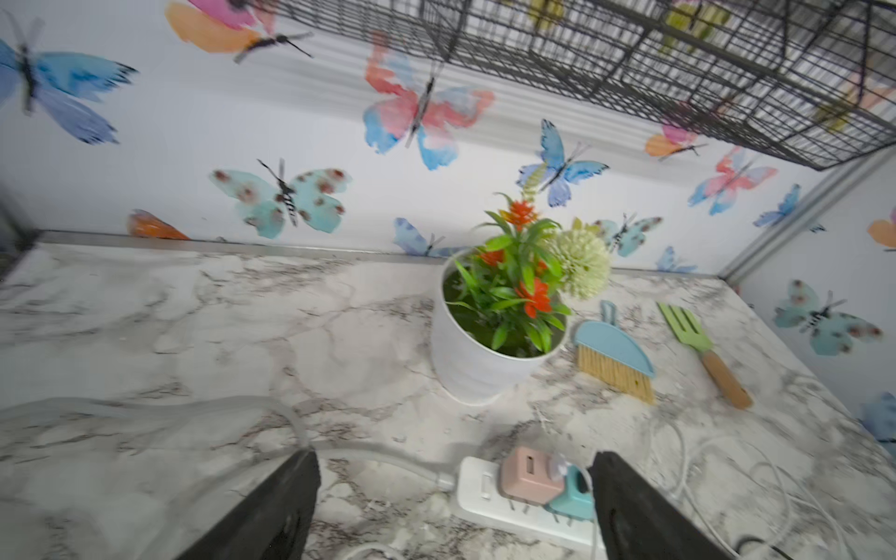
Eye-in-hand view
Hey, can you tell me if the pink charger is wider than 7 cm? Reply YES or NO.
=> NO
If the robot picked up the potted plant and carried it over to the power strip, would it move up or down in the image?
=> Down
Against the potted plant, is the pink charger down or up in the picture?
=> Down
